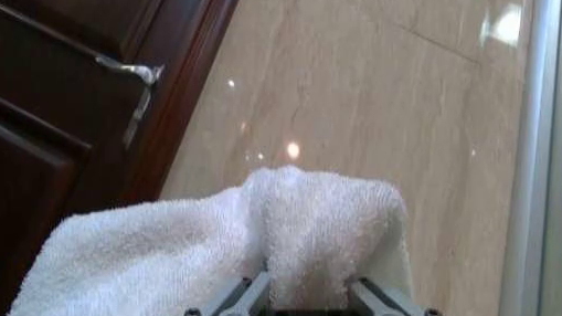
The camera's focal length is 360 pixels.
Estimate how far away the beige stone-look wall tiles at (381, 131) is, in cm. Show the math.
Real size ≈ 54.2 cm
Endpoints: (194, 110), (517, 147)
Size in pixels = √((517 - 194)² + (147 - 110)²) = 325 px
Distance from the camera = focal length · real size / size in pixels = 360 · 54.2 / 325 = 60.0 cm
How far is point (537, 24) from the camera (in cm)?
65.6
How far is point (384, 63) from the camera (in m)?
0.63
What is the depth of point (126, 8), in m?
0.76
